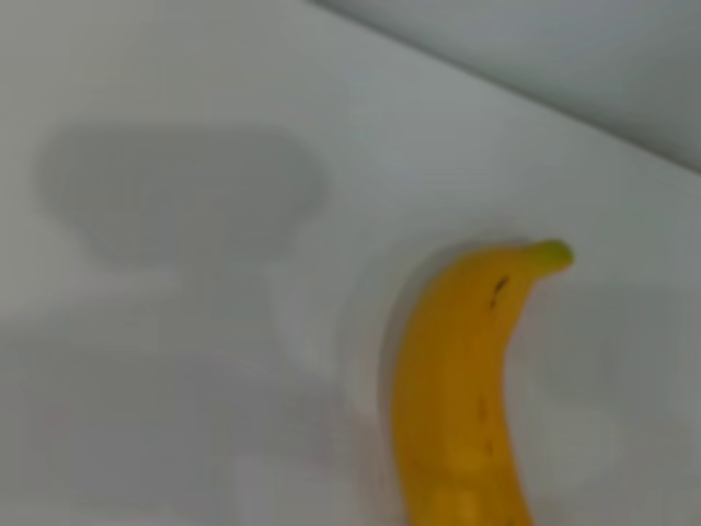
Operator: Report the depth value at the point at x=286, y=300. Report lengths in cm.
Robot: 23.1 cm
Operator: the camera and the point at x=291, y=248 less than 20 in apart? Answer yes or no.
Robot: Yes
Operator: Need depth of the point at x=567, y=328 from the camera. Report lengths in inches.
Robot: 11.0 in
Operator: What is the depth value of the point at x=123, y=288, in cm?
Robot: 21.2 cm
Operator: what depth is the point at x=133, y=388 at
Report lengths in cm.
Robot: 20.5 cm
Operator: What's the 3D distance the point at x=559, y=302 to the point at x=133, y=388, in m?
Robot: 0.174 m
